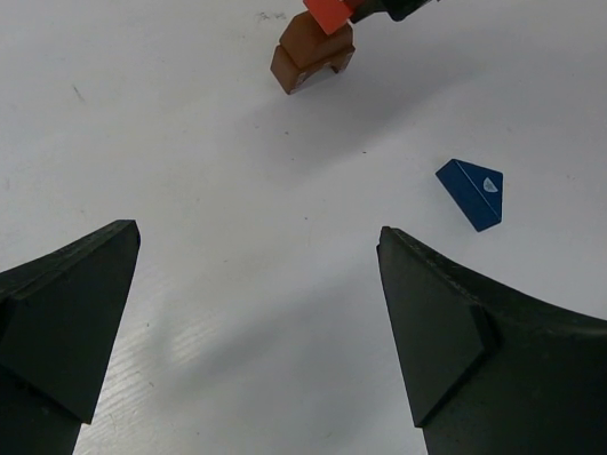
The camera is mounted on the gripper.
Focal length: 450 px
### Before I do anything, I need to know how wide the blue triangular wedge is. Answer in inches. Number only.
2.1

